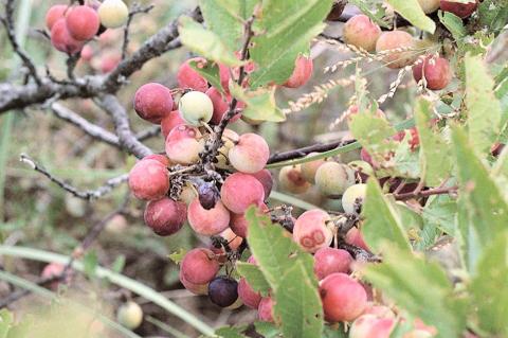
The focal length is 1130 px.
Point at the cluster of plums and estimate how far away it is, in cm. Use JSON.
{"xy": [195, 190], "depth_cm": 52.2}
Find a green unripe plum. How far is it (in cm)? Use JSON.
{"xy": [396, 45], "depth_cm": 58.1}
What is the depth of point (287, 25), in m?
0.431
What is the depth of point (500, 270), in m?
0.364
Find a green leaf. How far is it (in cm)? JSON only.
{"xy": [481, 105], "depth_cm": 43.6}
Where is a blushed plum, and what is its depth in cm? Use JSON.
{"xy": [342, 298], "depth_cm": 43.7}
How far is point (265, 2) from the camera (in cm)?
43.4
